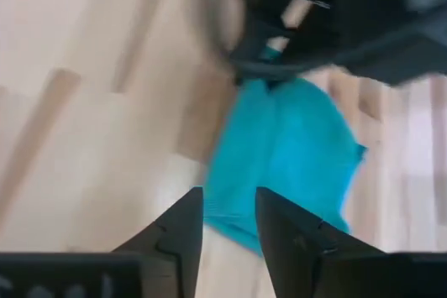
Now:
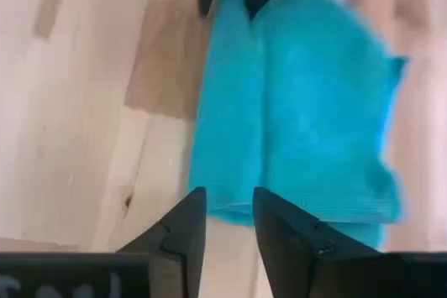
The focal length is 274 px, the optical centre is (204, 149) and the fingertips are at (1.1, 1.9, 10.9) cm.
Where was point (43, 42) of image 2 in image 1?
[119, 95]
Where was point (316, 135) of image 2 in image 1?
[297, 185]
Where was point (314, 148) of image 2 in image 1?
[295, 195]
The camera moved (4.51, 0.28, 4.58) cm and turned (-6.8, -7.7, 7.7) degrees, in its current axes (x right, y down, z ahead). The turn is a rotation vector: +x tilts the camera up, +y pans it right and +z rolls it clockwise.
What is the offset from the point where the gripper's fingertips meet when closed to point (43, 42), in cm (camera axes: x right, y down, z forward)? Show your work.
In image 1: (119, 95)
Lens distortion: small
Corrected for the turn = (119, 95) rotated by (6.8, 7.7, -7.7) degrees = (148, 72)
Disparity in x = 148 - 43 = 105 px
Pixels from centre = 148 - 204 = -56 px
Depth = (focal length * move right - pixels from centre * move ahead) / disparity = (274 * 4.51 - (-56) * 4.58) / 105 = (1235.74 - (-256.48)) / 105 = 1492.22 / 105 = 14.2 cm
Right of the camera ~ -8.4 cm
Down from the camera ~ -5.7 cm
From the fingertips = (right, down, depth) - fingertips = (-8.4, -5.7, 14.2) - (1.1, 1.9, 10.9) = (-9.5, -7.6, 3.3) cm
If I closed now, would that point be between the fingertips? no
